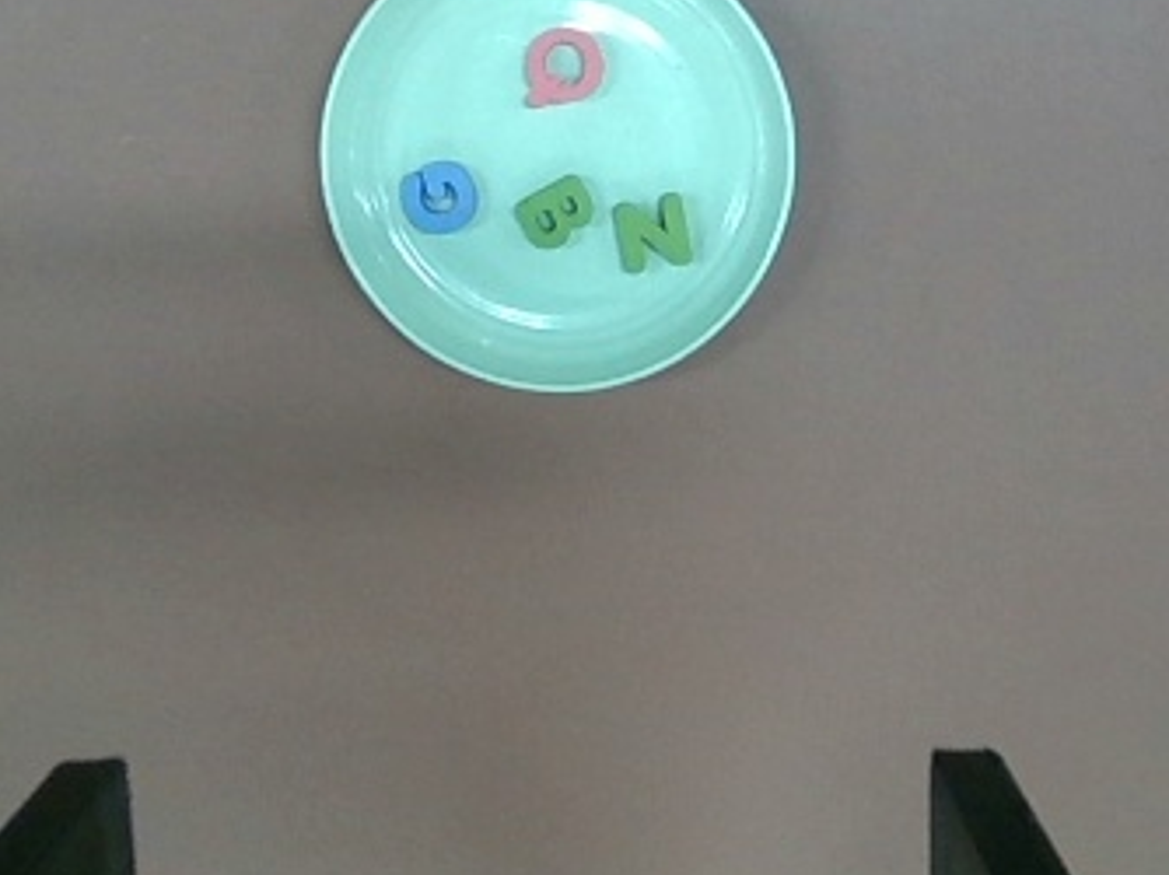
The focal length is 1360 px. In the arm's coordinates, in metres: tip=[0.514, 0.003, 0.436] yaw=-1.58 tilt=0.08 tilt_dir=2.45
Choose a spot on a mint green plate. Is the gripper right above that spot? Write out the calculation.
Mint green plate: at (554, 148)
Spot straight below the gripper: (637, 244)
Offset right in the picture ≈ -0.035 m
Offset up in the picture ≈ 0.042 m
Picture right, in the arm's axes = (cos(yaw), sin(yaw)) = (cos(-1.58), sin(-1.58)) = (-0.009, -1.000)
Picture up, in the arm's axes = (-sin(yaw), cos(yaw)) = (1.000, -0.009)
Move = offset right × picture right + offset up × picture up = -0.035 × (-0.009, -1.000) + 0.042 × (1.000, -0.009) = (0.042, 0.035) m
Goal = tip + move = (0.514, 0.003) + (0.042, 0.035) = (0.556, 0.038) m
Length of the move = √(0.042² + 0.035²) = 0.055 m
Lined up (within 0.02 m)? 0.055 ≥ 0.02, so no
